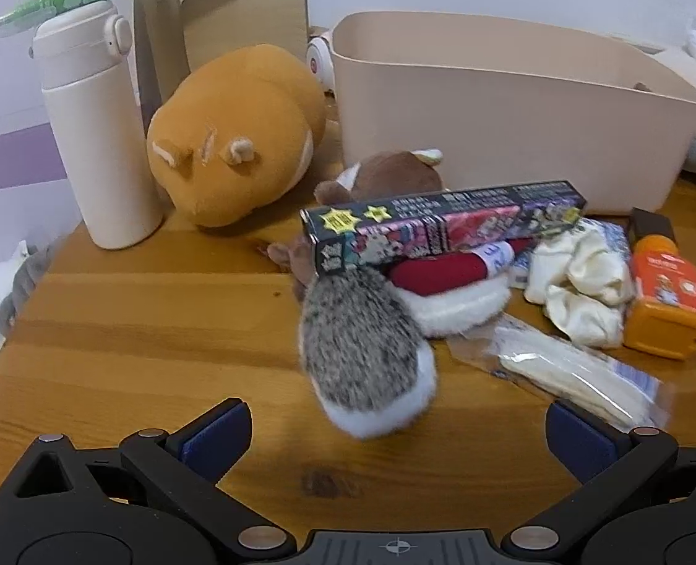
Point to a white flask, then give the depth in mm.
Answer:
[91, 124], 256 mm

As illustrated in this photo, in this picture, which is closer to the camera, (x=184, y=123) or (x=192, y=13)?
(x=184, y=123)

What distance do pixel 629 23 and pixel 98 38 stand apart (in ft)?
2.147

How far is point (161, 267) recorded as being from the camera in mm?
307

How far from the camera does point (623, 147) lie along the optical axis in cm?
27.4

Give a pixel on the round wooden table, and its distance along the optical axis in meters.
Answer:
[153, 322], 0.269 meters

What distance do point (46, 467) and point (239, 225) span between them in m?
0.271

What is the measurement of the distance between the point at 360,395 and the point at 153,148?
188 mm

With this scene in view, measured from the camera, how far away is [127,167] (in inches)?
11.47

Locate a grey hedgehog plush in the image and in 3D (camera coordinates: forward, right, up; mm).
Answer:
[364, 347], at (199, 7, -28)

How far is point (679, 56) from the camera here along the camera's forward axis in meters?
0.351

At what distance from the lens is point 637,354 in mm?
232

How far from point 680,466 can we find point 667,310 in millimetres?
176

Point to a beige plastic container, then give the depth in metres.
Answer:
(512, 99), 0.257 metres

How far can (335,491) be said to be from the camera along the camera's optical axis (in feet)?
0.622

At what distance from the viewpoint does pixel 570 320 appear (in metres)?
0.226

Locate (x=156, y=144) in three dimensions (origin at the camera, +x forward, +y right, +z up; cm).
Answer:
(25.2, -11.6, 8.2)

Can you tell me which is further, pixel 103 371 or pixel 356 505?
pixel 103 371

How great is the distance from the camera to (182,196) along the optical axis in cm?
28.1

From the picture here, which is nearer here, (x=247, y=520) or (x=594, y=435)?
(x=247, y=520)

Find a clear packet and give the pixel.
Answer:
(568, 378)

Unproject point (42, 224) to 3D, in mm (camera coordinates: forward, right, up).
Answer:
(652, -517, 99)

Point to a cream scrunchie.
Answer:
(580, 285)
